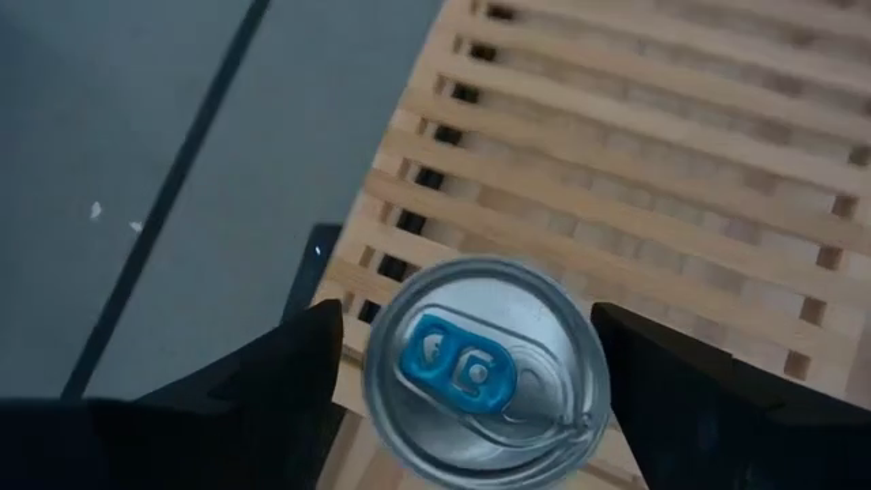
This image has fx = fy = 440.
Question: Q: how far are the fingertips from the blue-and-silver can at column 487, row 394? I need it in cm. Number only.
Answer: 2.3

